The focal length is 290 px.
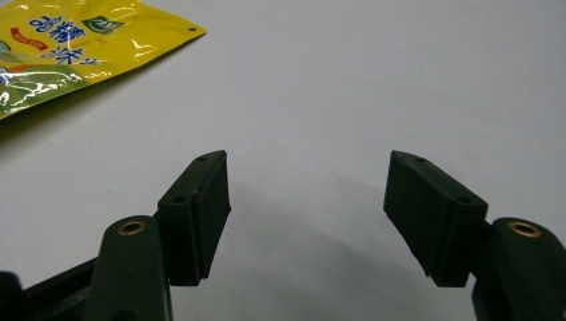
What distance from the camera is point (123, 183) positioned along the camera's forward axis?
0.459 feet

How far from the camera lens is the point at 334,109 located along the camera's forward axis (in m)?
0.172

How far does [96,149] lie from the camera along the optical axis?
155 mm

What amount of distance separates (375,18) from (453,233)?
0.228m

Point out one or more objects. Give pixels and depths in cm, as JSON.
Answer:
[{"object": "pouch", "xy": [80, 40], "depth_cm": 21.6}]

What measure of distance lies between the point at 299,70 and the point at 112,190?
134 mm

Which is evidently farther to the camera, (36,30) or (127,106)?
(36,30)

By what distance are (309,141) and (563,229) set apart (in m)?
0.116

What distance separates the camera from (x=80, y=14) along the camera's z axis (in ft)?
0.778

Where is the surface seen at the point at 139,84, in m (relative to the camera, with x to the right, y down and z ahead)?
(-0.095, -0.050, 0.191)

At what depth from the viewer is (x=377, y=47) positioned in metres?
0.215

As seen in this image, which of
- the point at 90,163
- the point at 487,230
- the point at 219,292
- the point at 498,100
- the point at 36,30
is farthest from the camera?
the point at 36,30

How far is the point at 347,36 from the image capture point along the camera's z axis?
22.5 cm

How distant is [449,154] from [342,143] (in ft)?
0.178

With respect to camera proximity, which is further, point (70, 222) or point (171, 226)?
point (70, 222)

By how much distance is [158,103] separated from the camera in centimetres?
17.8

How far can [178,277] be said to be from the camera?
7.0 centimetres

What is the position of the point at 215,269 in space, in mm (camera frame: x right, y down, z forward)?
(-26, 43, 113)
